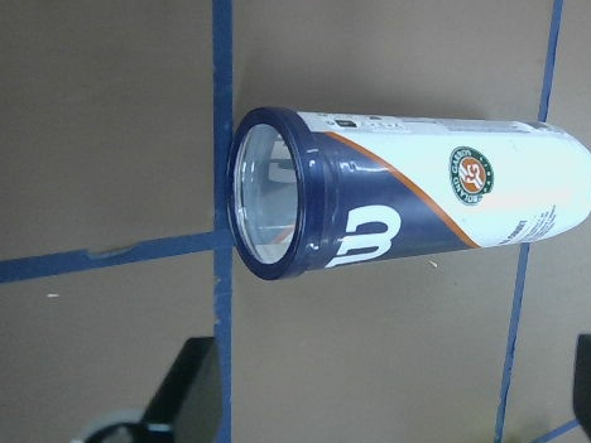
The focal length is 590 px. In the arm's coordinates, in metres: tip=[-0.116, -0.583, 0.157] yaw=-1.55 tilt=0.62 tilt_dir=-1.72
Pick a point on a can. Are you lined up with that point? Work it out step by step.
Can: at (331, 191)
Spot straight below the gripper: (190, 200)
Offset right in the picture ≈ 0.034 m
Offset up in the picture ≈ 0.017 m
Picture right, in the arm's axes = (cos(yaw), sin(yaw)) = (cos(-1.55), sin(-1.55)) = (0.021, -1.000)
Picture up, in the arm's axes = (-sin(yaw), cos(yaw)) = (1.000, 0.021)
Move = offset right × picture right + offset up × picture up = 0.034 × (0.021, -1.000) + 0.017 × (1.000, 0.021) = (0.018, -0.034) m
Goal = tip + move = (-0.116, -0.583) + (0.018, -0.034) = (-0.098, -0.617) m
Distance to move = √(0.018² + (-0.034)²) = 0.038 m
Lined up (within 0.02 m)? 0.038 ≥ 0.02, so no
